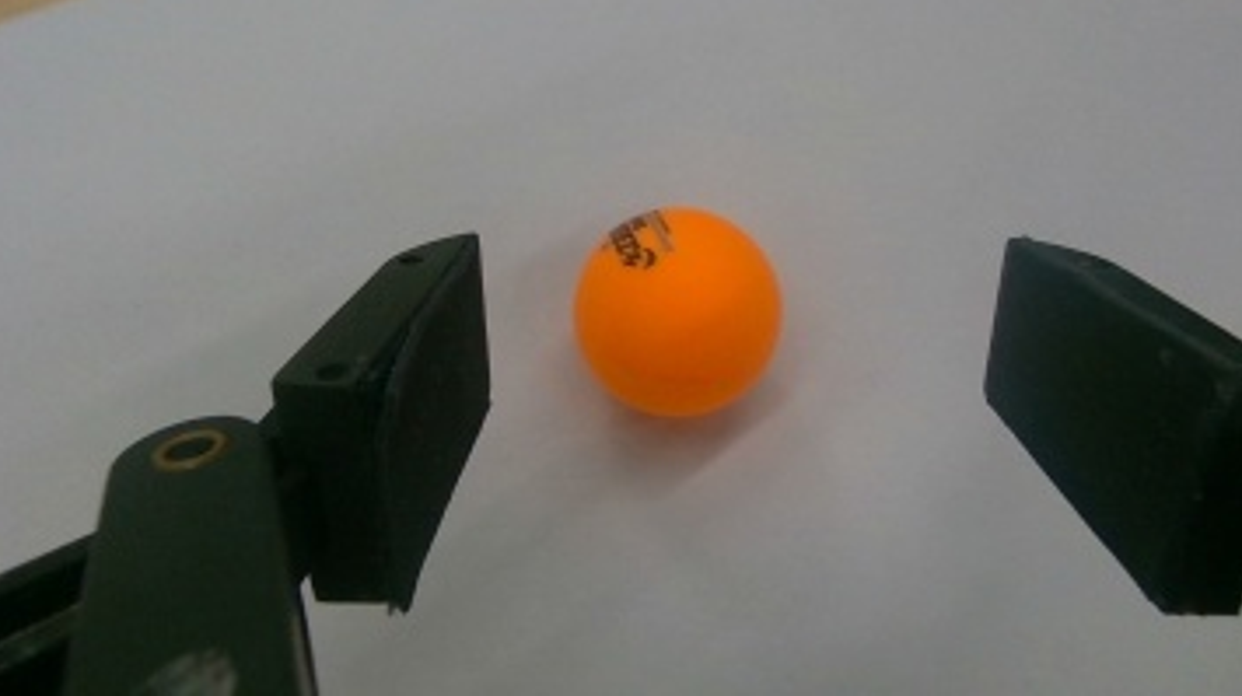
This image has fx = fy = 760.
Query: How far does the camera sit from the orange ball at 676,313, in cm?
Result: 13.2
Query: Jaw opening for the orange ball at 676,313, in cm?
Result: 3.8
